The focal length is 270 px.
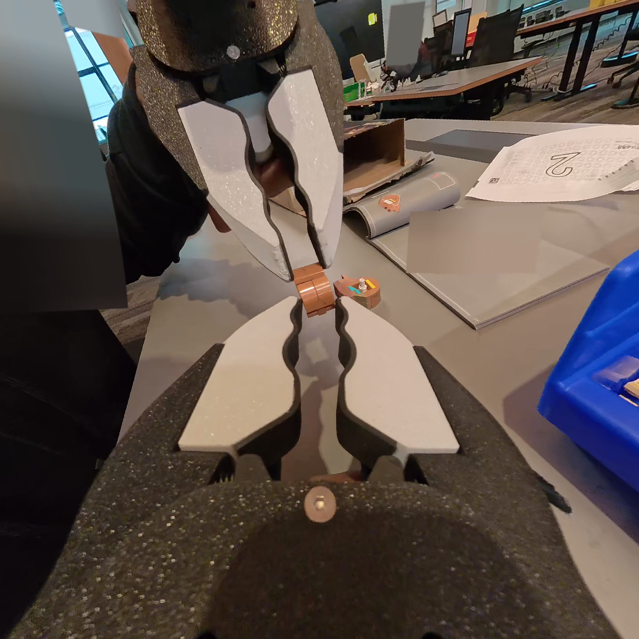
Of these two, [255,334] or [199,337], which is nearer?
[255,334]

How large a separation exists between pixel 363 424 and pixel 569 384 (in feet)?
0.350

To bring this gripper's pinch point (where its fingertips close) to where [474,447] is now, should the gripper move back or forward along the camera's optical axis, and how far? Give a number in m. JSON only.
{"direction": "back", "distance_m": 0.080}

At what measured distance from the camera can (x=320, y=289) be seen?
0.135 meters

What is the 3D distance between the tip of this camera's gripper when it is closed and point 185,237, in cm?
23.5

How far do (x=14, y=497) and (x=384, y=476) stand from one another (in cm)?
21.1

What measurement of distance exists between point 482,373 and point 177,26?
0.825ft

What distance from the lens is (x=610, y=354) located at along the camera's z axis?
11.9cm

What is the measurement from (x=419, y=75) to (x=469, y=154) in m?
3.106

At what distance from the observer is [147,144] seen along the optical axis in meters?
0.211

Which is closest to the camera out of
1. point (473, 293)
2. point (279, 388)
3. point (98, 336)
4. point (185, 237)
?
point (279, 388)

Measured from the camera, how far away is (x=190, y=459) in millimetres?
60

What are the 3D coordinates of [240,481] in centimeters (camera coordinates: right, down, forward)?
(-1.7, 3.4, 5.6)

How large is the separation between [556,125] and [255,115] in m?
0.615

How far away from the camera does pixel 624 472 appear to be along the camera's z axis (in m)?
0.107

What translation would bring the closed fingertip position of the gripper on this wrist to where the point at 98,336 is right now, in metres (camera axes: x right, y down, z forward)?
(-0.216, 0.026, 0.118)

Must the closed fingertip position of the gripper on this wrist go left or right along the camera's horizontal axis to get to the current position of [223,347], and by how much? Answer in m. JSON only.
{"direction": "left", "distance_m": 0.033}

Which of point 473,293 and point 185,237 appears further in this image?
point 185,237

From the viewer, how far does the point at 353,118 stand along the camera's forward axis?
3459 mm

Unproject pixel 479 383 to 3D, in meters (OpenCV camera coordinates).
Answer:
(0.107, 0.043, 0.179)

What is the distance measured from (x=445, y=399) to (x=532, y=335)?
0.556ft

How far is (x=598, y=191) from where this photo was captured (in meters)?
0.281

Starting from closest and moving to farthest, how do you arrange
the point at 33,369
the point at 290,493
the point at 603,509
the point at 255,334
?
the point at 290,493 < the point at 255,334 < the point at 603,509 < the point at 33,369

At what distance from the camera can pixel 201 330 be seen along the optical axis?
0.305 metres

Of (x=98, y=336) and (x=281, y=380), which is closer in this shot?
(x=281, y=380)

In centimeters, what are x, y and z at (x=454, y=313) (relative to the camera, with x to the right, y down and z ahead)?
(11.5, -0.5, 22.8)

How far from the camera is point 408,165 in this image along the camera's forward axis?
46.1cm
